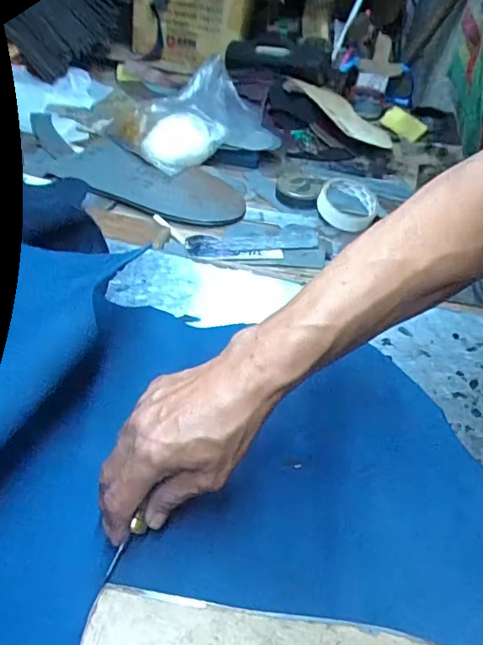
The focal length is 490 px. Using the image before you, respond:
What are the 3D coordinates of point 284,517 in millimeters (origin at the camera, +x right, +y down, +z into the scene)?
(34, 152, 384)

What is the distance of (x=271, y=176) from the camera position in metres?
0.819

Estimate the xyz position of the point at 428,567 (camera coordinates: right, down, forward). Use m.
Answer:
(0.139, 0.182, 0.365)

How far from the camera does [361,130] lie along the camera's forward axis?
923mm

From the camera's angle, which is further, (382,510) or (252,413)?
(382,510)

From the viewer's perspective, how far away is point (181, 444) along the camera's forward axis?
30.5 cm

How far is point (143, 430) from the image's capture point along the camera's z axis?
1.036 ft

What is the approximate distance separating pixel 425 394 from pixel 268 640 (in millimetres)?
257

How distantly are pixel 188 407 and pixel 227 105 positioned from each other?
2.167 ft

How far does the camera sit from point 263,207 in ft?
2.411

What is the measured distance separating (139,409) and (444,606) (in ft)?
0.832

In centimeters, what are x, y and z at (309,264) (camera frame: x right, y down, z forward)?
(8.8, -7.5, 63.9)

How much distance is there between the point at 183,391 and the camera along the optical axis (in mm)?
324

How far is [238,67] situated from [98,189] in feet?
1.581

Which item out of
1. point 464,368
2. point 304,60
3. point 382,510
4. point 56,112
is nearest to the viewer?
point 382,510

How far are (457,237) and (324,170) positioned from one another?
0.581m

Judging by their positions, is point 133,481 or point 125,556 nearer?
point 133,481

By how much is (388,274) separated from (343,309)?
0.037 meters

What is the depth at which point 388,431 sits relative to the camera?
439 mm

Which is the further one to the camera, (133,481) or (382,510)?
(382,510)

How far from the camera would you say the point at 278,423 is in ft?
1.412

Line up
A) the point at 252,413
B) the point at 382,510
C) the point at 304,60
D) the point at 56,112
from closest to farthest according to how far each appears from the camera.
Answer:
the point at 252,413 → the point at 382,510 → the point at 56,112 → the point at 304,60

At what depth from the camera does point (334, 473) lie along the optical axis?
413 mm
